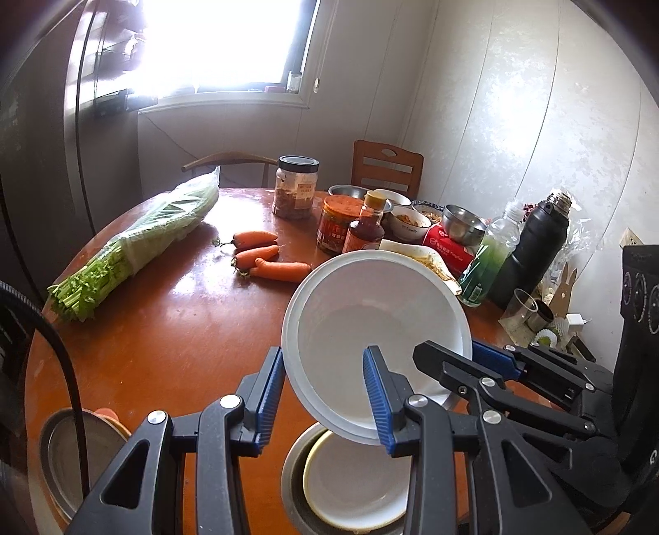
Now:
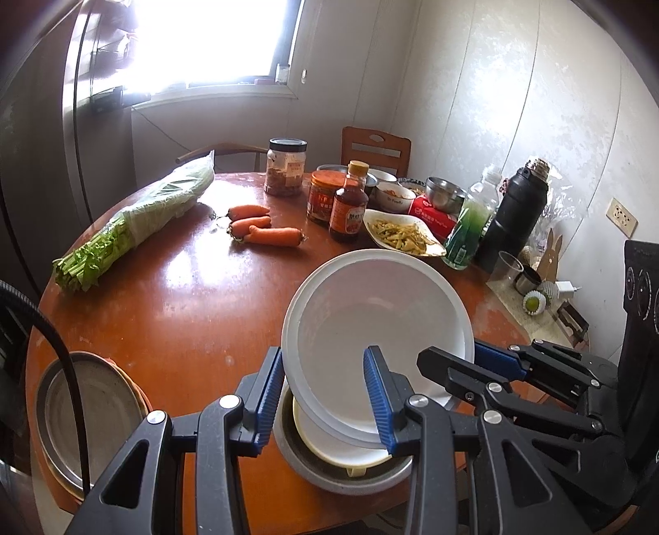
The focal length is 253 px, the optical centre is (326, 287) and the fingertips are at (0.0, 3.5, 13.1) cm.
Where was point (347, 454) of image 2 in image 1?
[351, 514]
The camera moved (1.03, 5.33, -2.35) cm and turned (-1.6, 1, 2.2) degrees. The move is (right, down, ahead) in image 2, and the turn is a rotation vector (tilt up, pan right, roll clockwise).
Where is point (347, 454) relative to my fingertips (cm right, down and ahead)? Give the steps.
In image 1: (351, 514)
Lens distortion: too large to triangulate
Estimated depth ≈ 18.4 cm
Right of the camera ≈ 1.8 cm
Down from the camera ≈ 14.5 cm
From the fingertips = (right, down, depth) - fingertips = (1.8, 14.5, 18.4) - (0.0, 3.5, 13.1) = (1.8, 11.0, 5.3) cm
Between the fingers? no
